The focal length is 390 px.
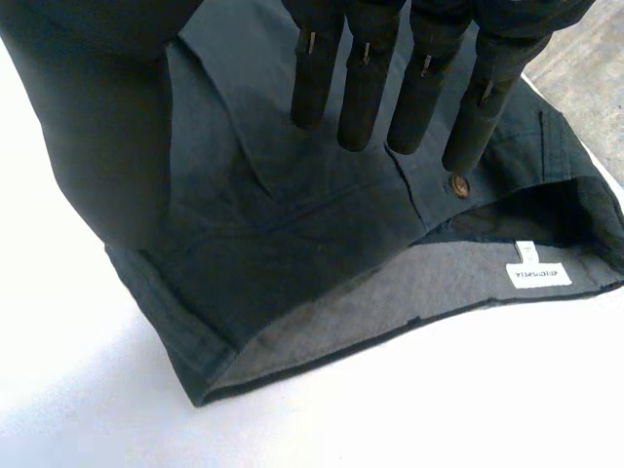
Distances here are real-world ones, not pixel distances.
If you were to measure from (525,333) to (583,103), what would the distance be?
0.452 meters

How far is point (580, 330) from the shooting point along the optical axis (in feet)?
0.844

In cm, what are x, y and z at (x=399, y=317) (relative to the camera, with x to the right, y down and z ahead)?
(4.5, 4.3, 19.0)

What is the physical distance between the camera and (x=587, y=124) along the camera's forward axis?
1.735 ft

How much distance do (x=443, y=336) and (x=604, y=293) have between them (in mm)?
182

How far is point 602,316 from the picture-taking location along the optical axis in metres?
0.276

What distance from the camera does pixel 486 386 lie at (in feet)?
0.644

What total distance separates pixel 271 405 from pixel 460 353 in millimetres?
109

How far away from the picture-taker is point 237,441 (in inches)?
5.24

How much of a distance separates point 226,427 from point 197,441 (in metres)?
0.011

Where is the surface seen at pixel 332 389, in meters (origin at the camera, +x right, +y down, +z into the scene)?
(0.010, 0.066, 0.158)

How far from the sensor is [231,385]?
0.141 m

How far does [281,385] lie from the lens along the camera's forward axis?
0.490ft

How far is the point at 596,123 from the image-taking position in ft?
1.707

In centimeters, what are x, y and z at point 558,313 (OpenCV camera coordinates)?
(16.7, 5.5, 25.5)

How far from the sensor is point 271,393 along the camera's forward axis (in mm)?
146
